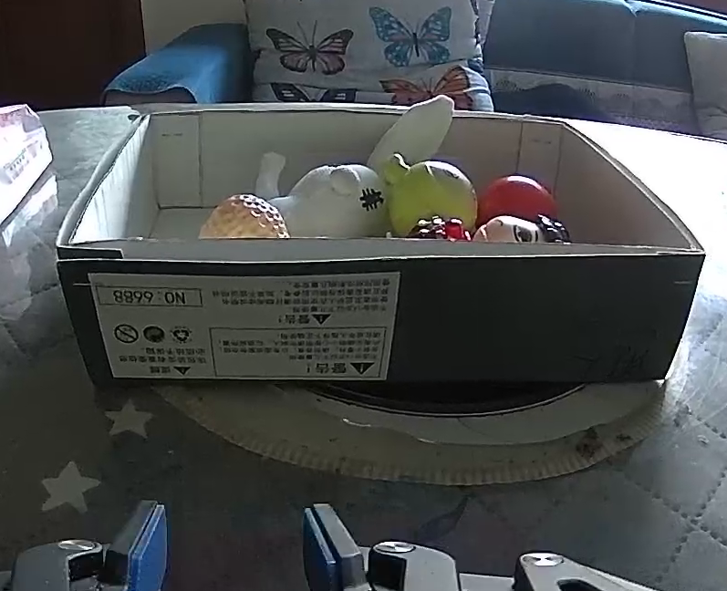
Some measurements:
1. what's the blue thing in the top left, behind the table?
It looks like the armrest of a blue sofa or armchair.
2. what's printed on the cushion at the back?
It has butterflies on it, in colours including blue and orange.
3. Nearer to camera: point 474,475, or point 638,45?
Point 474,475.
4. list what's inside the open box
A white toy with black stitch marks, a yellow-green fruit-like object, a round red object, a bumpy peach-coloured object, a doll-like face and something shiny and red.
